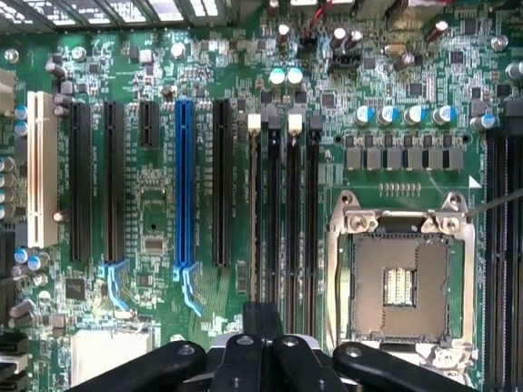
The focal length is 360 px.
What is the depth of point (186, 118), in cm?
19.2
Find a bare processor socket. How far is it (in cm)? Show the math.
Position in the image: (396, 284)
Endpoints: (327, 285), (472, 287)
Apparent size = sqrt((472 - 327)**2 + (287 - 285)**2) = 145 px
Physical size ~ 7.6 cm
Distance from the camera = focal length * physical size / apparent size = 360 * 7.6 / 145 = 18.9 cm
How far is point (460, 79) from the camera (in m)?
0.188
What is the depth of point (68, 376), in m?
0.211
